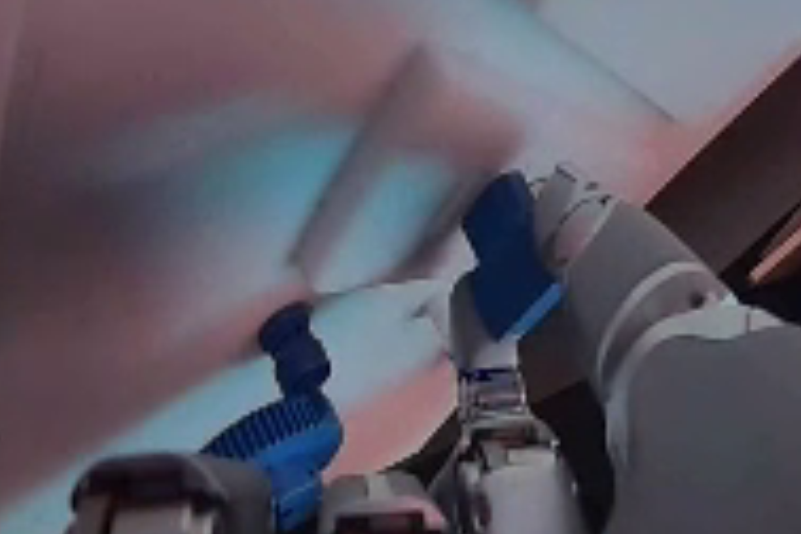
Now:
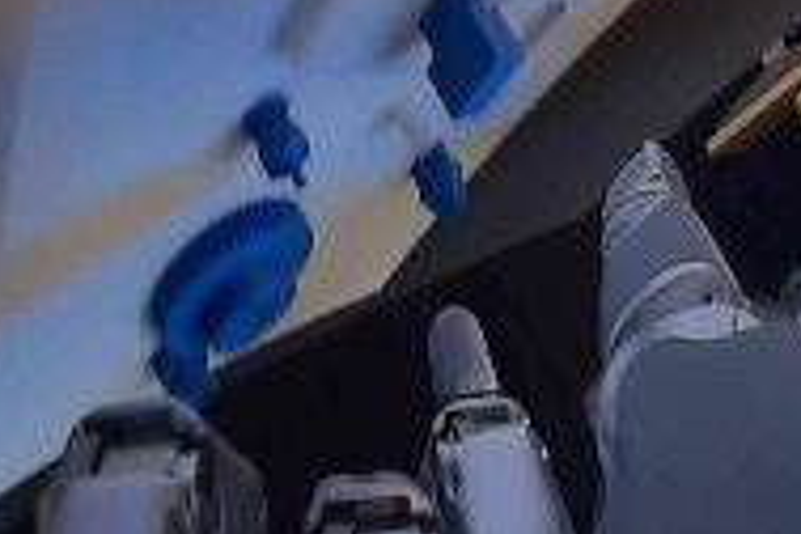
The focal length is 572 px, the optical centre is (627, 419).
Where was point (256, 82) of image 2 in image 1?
[269, 302]
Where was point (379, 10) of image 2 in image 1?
[402, 220]
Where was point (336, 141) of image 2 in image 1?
[365, 339]
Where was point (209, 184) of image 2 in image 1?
[226, 392]
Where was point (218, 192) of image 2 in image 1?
[236, 398]
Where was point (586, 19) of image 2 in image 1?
[630, 197]
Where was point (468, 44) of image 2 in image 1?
[499, 263]
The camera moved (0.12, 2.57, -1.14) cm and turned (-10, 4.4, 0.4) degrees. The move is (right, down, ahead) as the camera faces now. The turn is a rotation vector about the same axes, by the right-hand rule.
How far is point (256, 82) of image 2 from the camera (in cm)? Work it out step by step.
Match in image 1: (269, 302)
Lens distortion: too large to triangulate
Depth by eye ≈ 11.2 cm
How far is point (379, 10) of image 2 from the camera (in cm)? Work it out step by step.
Match in image 1: (402, 220)
Lens distortion: too large to triangulate
Depth by eye ≈ 11.7 cm
